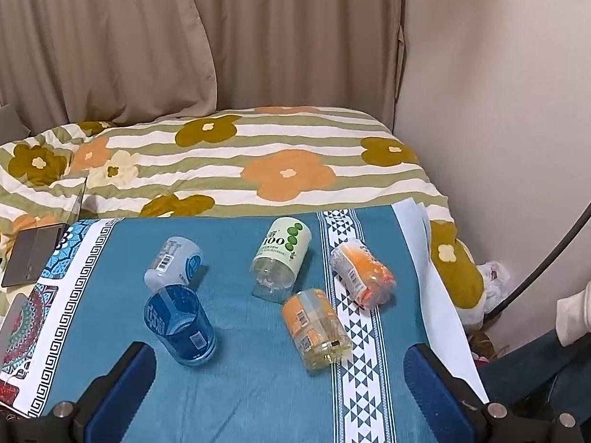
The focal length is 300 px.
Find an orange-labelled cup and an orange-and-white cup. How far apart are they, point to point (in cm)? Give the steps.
Orange-labelled cup: at (315, 328), depth ≈ 31.4 cm
Orange-and-white cup: at (361, 272), depth ≈ 36.5 cm
Gap across the image ≈ 8.8 cm
Depth gap = 36.5 - 31.4 = 5.1 cm
Distance = sqrt(gap across the image^2 + depth gap^2) = sqrt(8.8^2 + 5.1^2) = 10.2 cm
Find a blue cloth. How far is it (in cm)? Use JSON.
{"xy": [257, 367], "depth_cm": 34.3}
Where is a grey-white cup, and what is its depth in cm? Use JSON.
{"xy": [174, 262], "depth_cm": 38.1}
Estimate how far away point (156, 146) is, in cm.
107.8
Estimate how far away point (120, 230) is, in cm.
51.4
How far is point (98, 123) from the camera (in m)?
1.305
